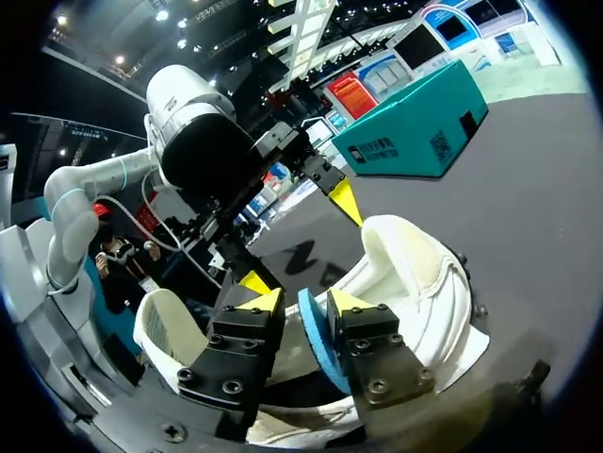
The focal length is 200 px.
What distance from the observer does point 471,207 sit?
182 mm

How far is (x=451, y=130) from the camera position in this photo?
0.26m

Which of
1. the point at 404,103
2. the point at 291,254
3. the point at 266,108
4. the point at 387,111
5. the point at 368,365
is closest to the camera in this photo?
the point at 368,365

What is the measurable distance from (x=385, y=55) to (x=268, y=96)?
4691 mm

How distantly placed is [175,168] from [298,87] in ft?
26.11

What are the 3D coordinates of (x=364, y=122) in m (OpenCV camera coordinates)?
(0.116, -0.190, 0.356)

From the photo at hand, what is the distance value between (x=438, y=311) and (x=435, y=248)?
0.099ft

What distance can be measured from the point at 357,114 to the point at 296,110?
220.5cm

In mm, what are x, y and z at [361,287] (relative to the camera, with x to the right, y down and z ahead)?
(37, 47, 126)

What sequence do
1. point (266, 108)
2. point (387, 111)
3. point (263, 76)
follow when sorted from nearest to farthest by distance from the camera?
point (387, 111) < point (263, 76) < point (266, 108)

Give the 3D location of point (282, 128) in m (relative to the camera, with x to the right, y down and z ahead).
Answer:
(-0.021, -0.077, 0.162)

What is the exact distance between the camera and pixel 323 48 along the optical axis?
5.73m

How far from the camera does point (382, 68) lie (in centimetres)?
539.9

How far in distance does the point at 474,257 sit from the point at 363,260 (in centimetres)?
12.5

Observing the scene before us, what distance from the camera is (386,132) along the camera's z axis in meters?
0.32

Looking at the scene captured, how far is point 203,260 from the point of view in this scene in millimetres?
1924

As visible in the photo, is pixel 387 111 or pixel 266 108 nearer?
pixel 387 111

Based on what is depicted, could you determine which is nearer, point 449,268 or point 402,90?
point 449,268

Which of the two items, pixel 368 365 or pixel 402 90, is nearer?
pixel 368 365

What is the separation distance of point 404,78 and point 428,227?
7.92 m

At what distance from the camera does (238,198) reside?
7.15 inches

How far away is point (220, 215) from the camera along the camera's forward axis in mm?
183

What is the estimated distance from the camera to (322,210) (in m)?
0.58
